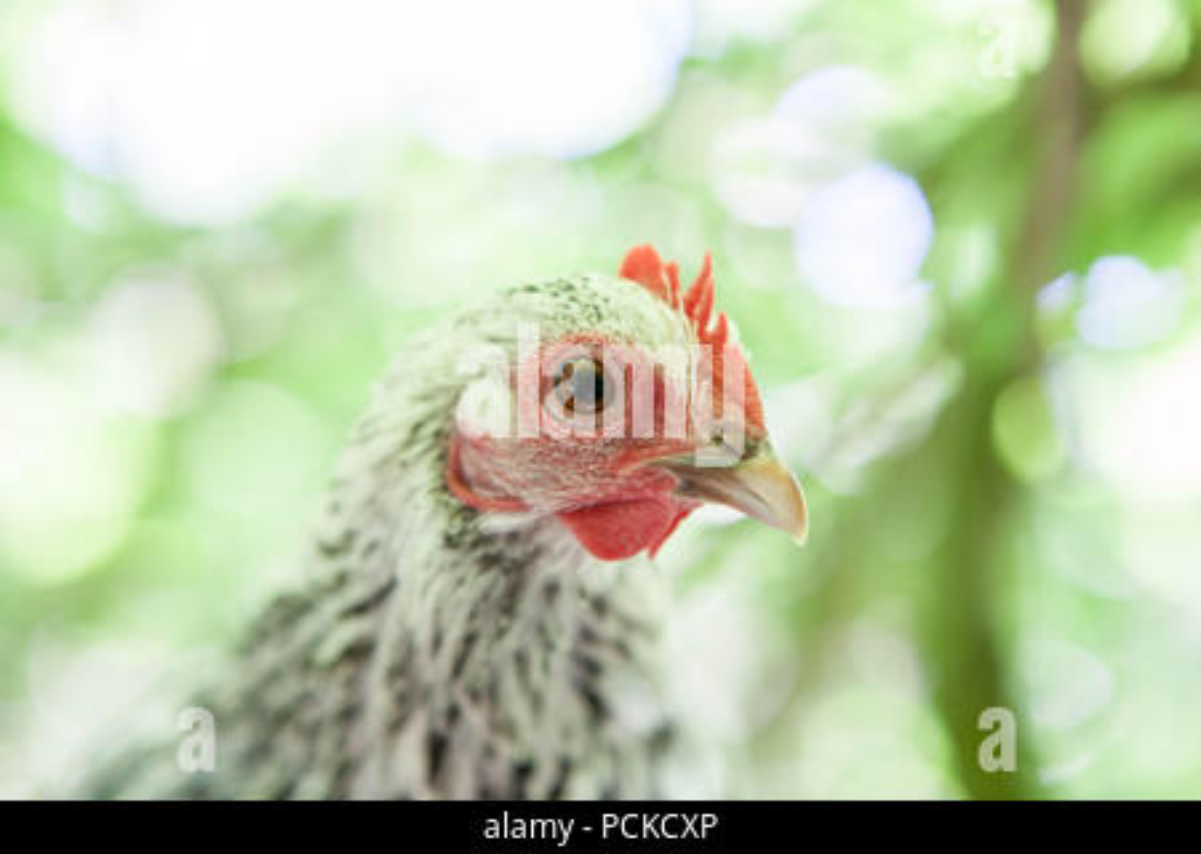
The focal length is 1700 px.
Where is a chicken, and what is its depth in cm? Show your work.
Location: (497, 561)
Edge pixels: (284, 796), (711, 273)
Span in the image = sqrt((711 - 284)**2 + (796 - 273)**2) = 675 px
Actual span ~ 12.5 cm
Depth = focal length * actual span / span in the image = 1700 * 12.5 / 675 = 31.5 cm
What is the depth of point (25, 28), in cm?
41.1
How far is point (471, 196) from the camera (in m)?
0.41
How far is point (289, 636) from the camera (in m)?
0.33
